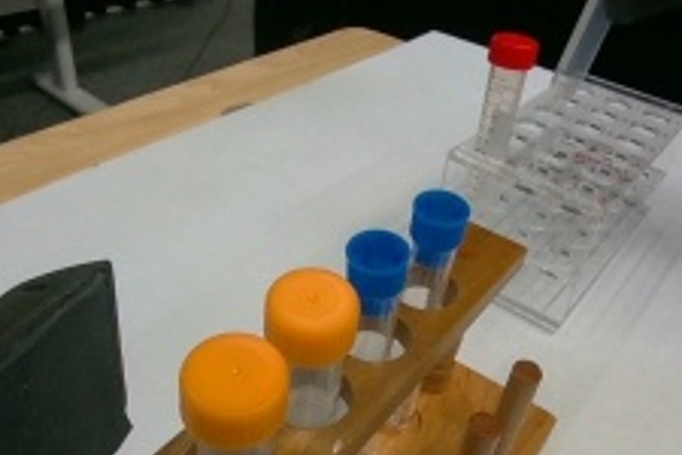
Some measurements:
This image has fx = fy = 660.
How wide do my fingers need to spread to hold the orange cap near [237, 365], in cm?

roughly 2.0 centimetres

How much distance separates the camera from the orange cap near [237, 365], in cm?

roughly 12.6 centimetres

